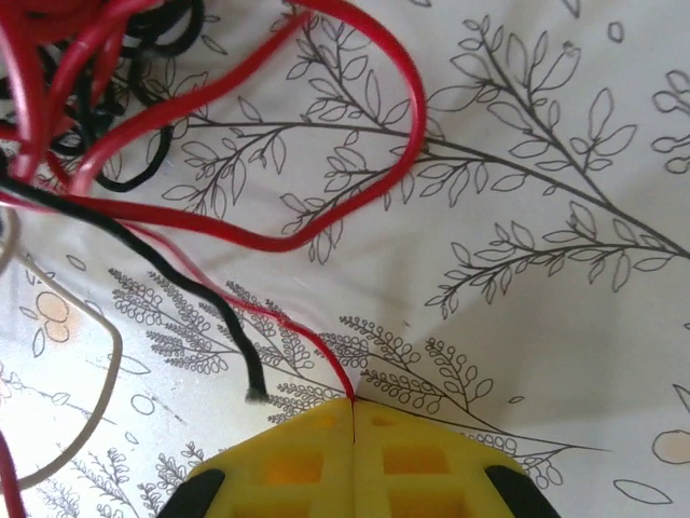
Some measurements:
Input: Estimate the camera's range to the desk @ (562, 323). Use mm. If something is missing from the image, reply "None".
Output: Around 79 millimetres.
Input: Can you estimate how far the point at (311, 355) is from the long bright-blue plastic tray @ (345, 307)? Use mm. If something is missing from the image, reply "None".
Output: None
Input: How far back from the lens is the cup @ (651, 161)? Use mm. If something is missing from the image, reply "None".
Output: None
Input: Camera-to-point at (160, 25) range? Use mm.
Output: Around 77 millimetres.
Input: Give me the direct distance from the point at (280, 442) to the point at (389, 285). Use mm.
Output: Around 35 millimetres.
